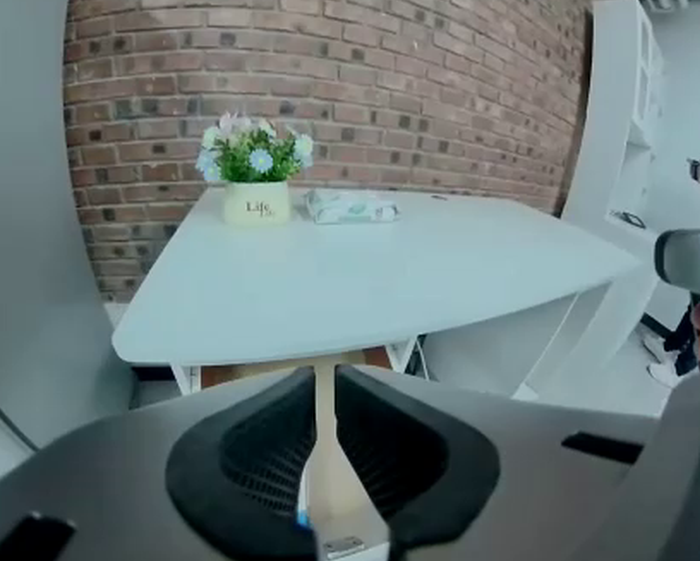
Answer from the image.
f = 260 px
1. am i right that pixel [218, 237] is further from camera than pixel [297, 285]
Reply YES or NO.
YES.
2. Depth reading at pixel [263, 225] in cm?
42.4 cm.
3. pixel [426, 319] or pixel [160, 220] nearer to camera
Pixel [426, 319].
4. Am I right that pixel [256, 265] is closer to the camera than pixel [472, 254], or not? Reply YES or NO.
YES.
